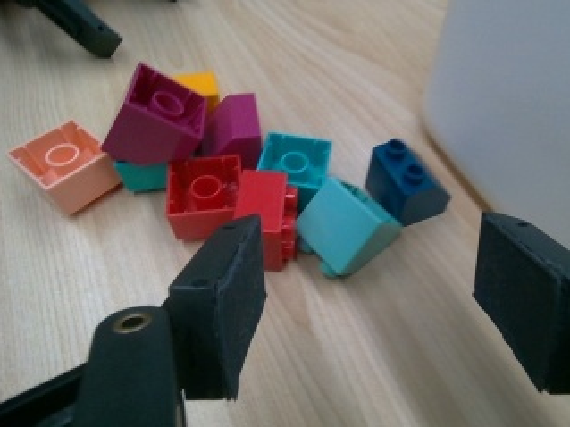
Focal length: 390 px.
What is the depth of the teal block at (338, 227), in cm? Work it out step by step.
Physical size: about 3.6 cm
Edge pixels: (311, 203), (373, 257)
Apparent size = sqrt((373 - 311)^2 + (257 - 203)^2) = 82 px
Distance = focal length * physical size / apparent size = 390 * 3.6 / 82 = 17.1 cm
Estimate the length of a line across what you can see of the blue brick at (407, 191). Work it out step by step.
Physical size: about 4.2 cm
Edge pixels: (372, 152), (430, 215)
Apparent size = sqrt((430 - 372)^2 + (215 - 152)^2) = 86 px
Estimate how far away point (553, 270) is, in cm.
7.2
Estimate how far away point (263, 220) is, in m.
0.151
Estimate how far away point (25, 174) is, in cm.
16.6
